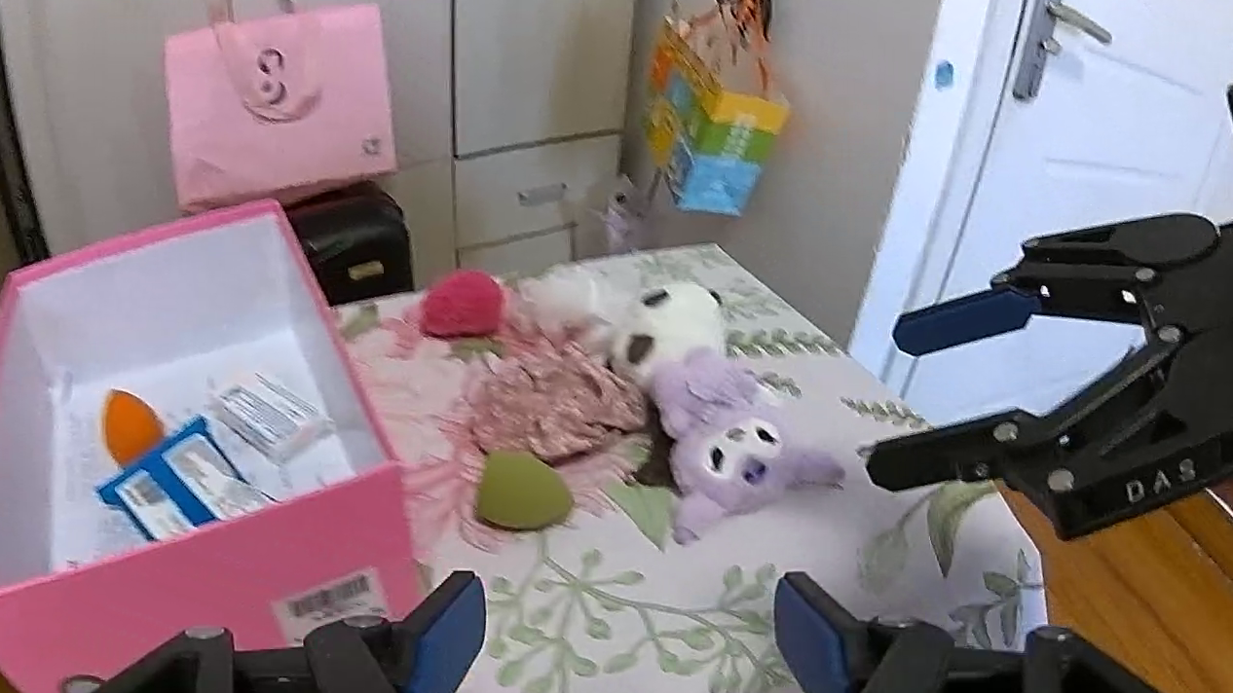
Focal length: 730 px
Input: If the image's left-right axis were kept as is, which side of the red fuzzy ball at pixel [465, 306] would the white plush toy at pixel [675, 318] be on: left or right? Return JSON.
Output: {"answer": "right"}
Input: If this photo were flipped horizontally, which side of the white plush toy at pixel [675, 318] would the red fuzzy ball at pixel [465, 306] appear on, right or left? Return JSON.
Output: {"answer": "right"}
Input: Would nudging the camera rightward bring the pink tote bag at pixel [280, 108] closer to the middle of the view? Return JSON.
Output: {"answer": "no"}
